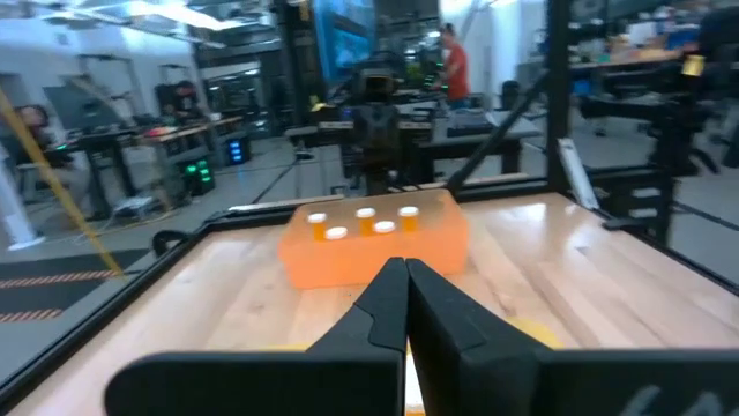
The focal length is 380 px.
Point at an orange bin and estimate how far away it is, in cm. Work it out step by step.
Pixel: (375, 245)
Opposite edges: (278, 250), (467, 228)
Size in the image = sqrt((467 - 278)^2 + (250 - 228)^2) = 190 px
Real size: about 24.3 cm
Distance from the camera = focal length * real size / size in the image = 380 * 24.3 / 190 = 48.6 cm
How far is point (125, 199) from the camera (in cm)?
407.4
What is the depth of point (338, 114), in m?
0.577
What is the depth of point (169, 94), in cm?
470.0
